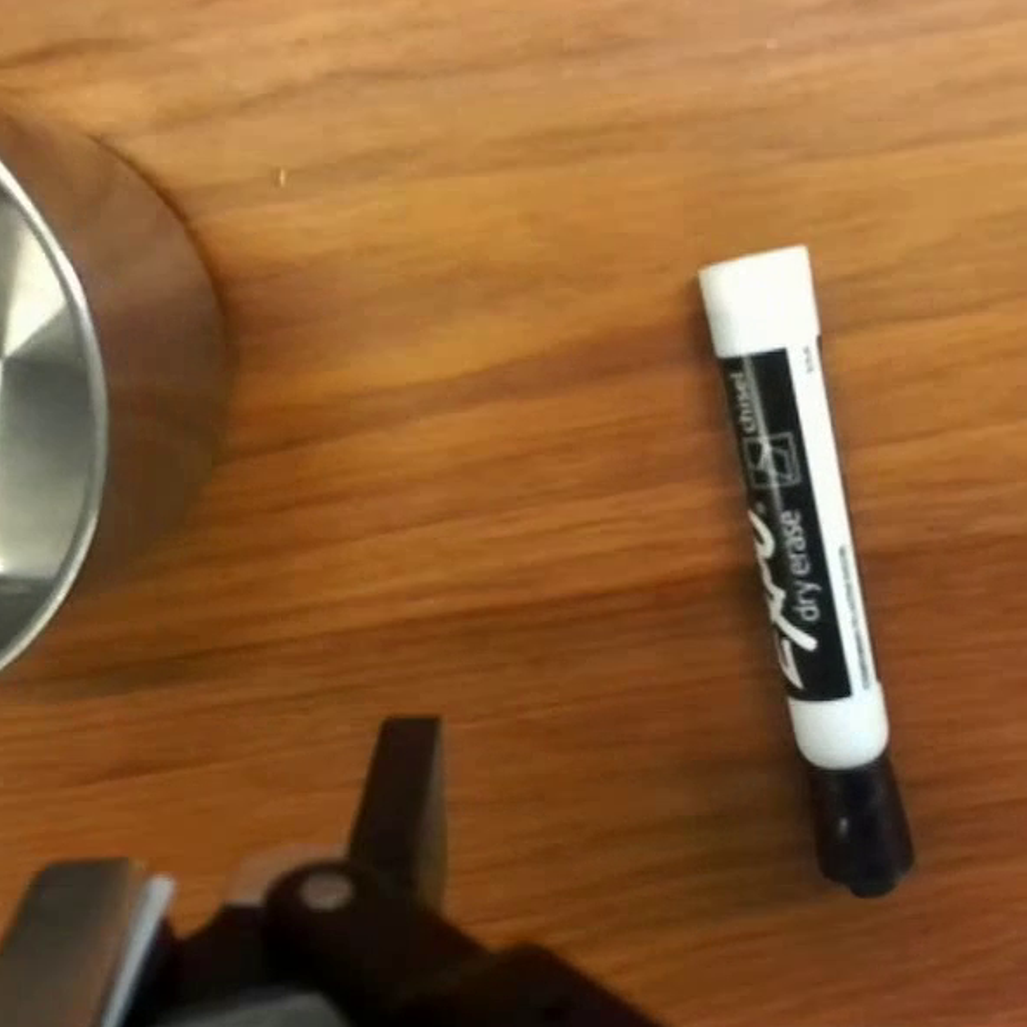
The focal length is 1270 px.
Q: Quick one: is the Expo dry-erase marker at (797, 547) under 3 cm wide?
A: Yes
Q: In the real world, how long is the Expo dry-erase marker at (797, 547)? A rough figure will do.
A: 12 cm
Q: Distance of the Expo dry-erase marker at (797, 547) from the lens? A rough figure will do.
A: 22 cm
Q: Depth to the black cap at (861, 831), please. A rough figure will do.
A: 24 cm
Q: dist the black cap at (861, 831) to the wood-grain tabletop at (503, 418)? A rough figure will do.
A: 10 cm
